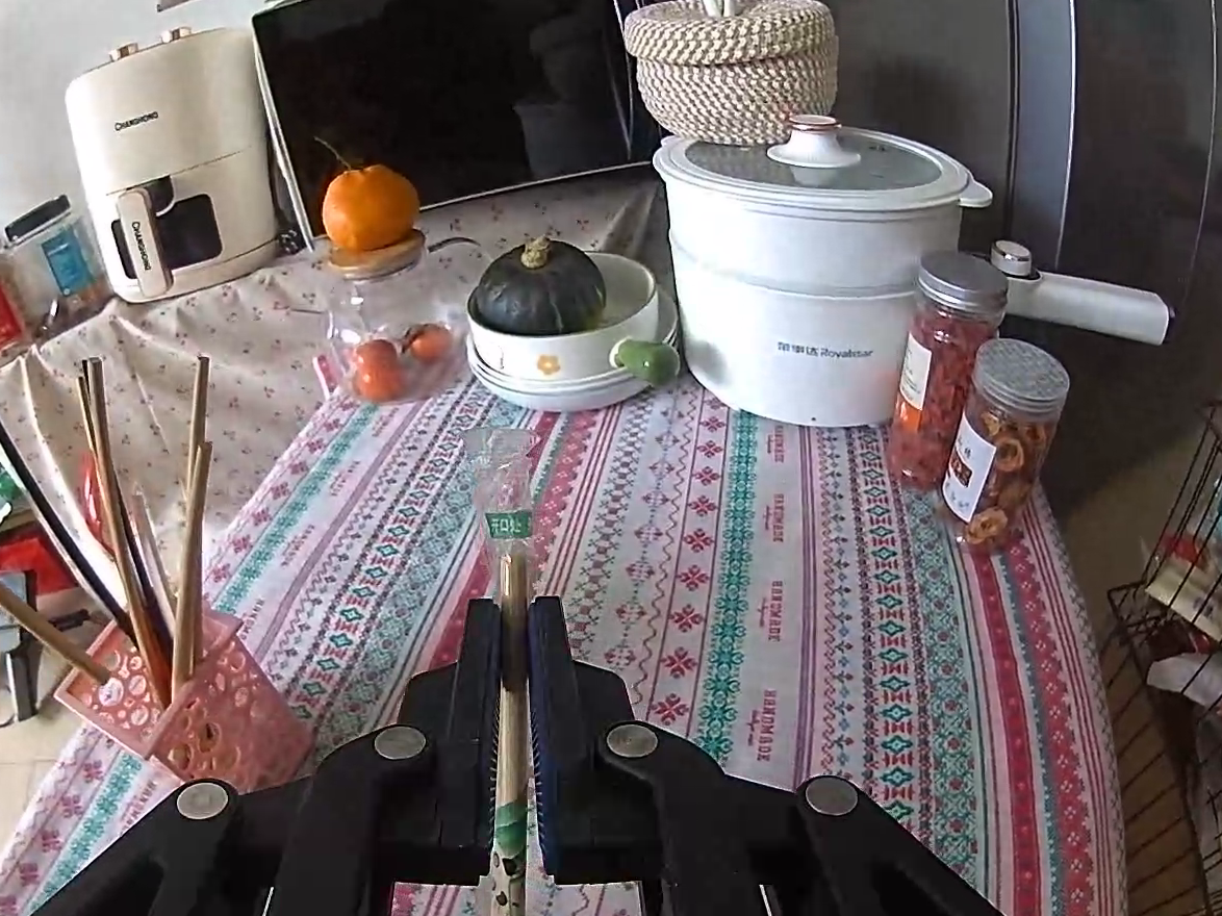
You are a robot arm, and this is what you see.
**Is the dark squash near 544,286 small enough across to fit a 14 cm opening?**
Yes.

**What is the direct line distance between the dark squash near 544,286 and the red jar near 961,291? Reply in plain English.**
From the dark squash near 544,286 to the red jar near 961,291 it is 0.288 m.

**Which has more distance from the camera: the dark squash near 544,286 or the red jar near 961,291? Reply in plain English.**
From the camera's viewpoint, the farther of the red jar near 961,291 and the dark squash near 544,286 is the dark squash.

